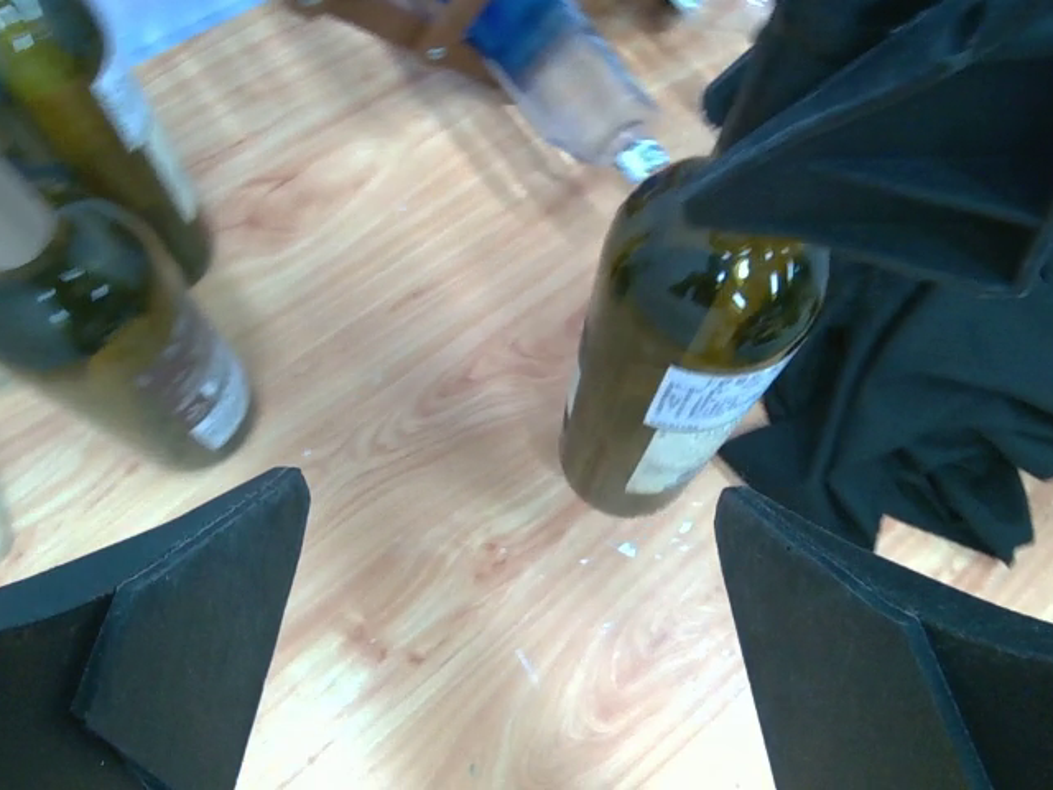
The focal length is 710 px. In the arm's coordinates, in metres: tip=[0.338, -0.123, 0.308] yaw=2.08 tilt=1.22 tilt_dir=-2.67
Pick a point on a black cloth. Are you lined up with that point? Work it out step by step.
Black cloth: at (946, 387)
Going straight down, the gripper lands at: (462, 596)
Gap right in the image ≈ 0.283 m
Gap up in the image ≈ 0.123 m
Image right, in the arm's axes = (cos(yaw), sin(yaw)) = (cos(2.08), sin(2.08)) = (-0.487, 0.873)
Image up, in the arm's axes = (-sin(yaw), cos(yaw)) = (-0.873, -0.487)
Move = gap right * image right + gap up * image up = 0.283 * (-0.487, 0.873) + 0.123 * (-0.873, -0.487) = (-0.245, 0.187) m
New position = tip + move = (0.338, -0.123) + (-0.245, 0.187) = (0.093, 0.064) m
Length of the move = sqrt((-0.245)^2 + 0.187^2) = 0.308 m
Lined up (within 0.02 m)? 0.308 >= 0.02, so no
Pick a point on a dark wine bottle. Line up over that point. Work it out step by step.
Dark wine bottle: at (709, 297)
Going straight down, the gripper lands at: (462, 596)
Gap right in the image ≈ 0.060 m
Gap up in the image ≈ 0.066 m
Image right, in the arm's axes = (cos(yaw), sin(yaw)) = (cos(2.08), sin(2.08)) = (-0.487, 0.873)
Image up, in the arm's axes = (-sin(yaw), cos(yaw)) = (-0.873, -0.487)
Move = gap right * image right + gap up * image up = 0.060 * (-0.487, 0.873) + 0.066 * (-0.873, -0.487) = (-0.087, 0.020) m
New position = tip + move = (0.338, -0.123) + (-0.087, 0.020) = (0.251, -0.103) m
Length of the move = sqrt((-0.087)^2 + 0.020^2) = 0.089 m
Lined up before moving (within 0.02 m)? 0.089 >= 0.02, so no
